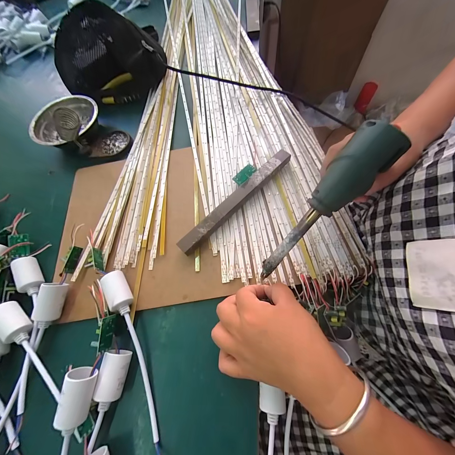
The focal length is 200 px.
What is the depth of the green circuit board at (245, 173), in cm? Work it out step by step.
Edge pixels: (235, 182), (253, 166)
Real size ≈ 3.9 cm
Apparent size = √((253 − 235)² + (182 − 166)²) = 24 px
Depth = focal length × real size / apparent size = 200 × 3.9 / 24 = 32.5 cm
